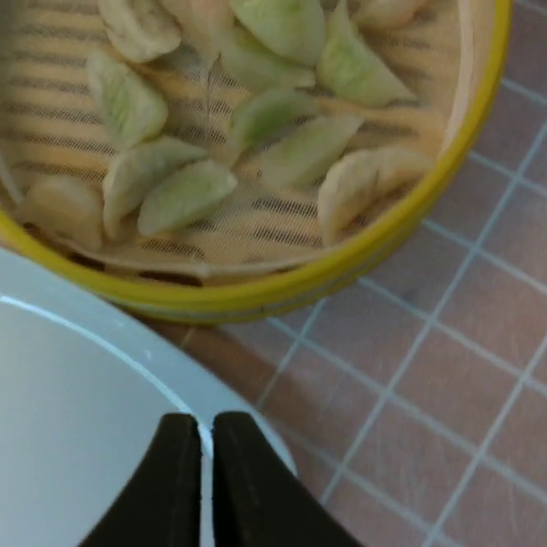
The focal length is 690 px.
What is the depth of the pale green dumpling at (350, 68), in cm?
30.4
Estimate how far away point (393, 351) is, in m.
0.33
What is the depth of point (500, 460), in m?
0.32
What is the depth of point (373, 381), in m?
0.33
